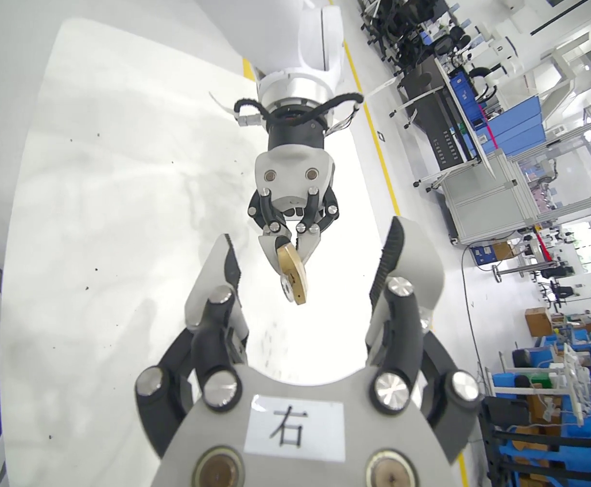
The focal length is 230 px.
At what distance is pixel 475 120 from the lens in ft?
7.508

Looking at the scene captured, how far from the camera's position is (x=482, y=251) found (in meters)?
3.073

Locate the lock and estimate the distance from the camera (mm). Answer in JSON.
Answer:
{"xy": [293, 275], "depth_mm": 184}

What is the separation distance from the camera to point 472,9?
14.159 ft

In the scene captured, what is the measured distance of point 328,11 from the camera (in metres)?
0.204

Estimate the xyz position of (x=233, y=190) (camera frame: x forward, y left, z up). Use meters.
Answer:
(0.361, 0.095, 0.085)

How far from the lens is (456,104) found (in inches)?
88.59

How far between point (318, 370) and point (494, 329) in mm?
3581

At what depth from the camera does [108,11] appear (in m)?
1.042

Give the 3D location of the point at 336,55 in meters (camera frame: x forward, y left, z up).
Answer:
(0.213, -0.041, 0.187)

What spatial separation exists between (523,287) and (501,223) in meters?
3.347

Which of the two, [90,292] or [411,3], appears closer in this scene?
[90,292]

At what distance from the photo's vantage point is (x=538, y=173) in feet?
7.380

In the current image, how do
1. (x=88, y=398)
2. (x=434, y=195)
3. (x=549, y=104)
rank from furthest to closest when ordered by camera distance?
(x=549, y=104) > (x=434, y=195) > (x=88, y=398)

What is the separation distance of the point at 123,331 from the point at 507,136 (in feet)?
25.445

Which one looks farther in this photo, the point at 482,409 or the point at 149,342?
the point at 482,409

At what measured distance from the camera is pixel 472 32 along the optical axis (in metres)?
2.996

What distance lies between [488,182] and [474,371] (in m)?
2.041
